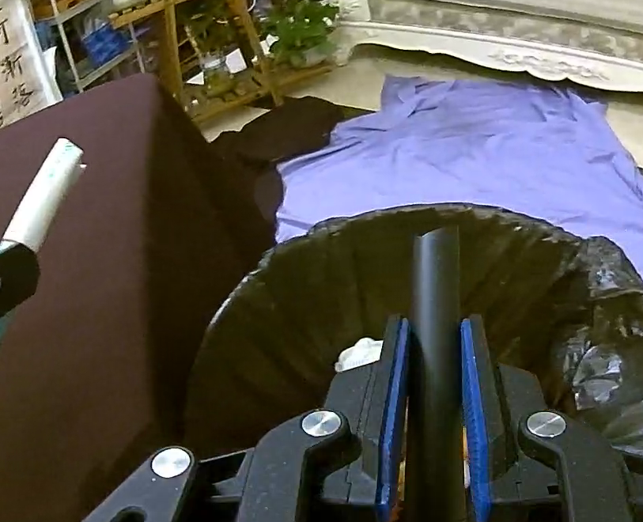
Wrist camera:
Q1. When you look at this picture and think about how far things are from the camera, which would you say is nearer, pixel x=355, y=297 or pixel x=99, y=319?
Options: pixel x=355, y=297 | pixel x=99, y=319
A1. pixel x=99, y=319

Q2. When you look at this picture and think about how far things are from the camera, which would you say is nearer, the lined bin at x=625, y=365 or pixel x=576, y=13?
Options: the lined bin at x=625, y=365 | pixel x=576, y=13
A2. the lined bin at x=625, y=365

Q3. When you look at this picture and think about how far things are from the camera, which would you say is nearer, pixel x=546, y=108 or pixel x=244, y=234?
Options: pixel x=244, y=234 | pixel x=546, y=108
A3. pixel x=244, y=234

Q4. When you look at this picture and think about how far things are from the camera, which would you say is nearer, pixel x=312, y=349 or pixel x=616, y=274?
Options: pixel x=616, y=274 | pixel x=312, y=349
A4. pixel x=616, y=274

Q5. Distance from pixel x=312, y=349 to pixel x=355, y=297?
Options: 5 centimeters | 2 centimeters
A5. 5 centimeters

